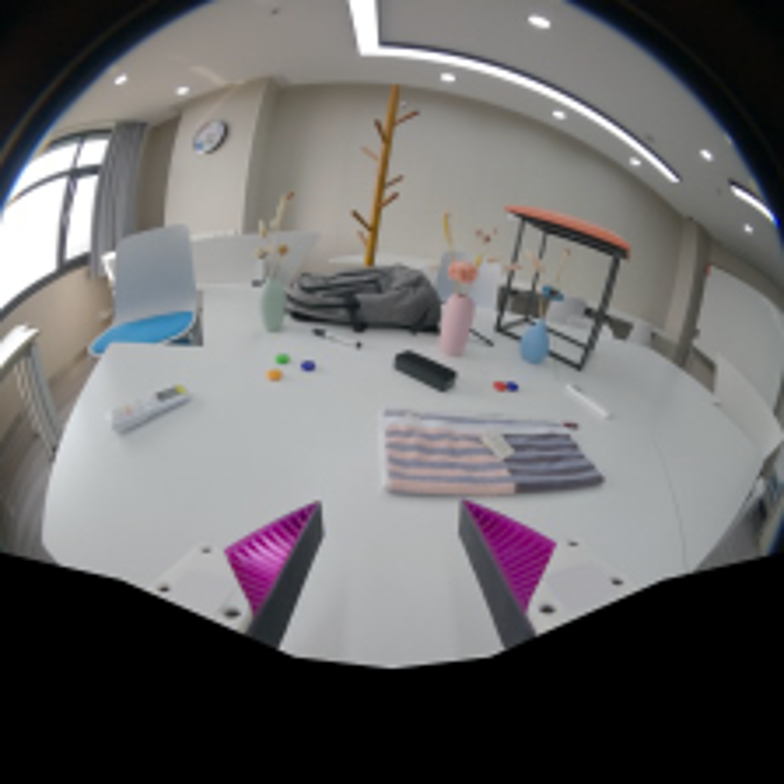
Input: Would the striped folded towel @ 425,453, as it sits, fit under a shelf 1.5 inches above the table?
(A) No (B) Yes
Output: B
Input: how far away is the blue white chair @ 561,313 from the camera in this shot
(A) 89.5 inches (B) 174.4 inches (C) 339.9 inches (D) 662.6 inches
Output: A
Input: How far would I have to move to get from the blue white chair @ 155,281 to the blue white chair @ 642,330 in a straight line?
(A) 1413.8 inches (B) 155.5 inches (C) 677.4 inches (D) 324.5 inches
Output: B
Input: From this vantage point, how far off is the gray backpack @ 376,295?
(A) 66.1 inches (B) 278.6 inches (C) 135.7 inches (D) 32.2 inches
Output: D
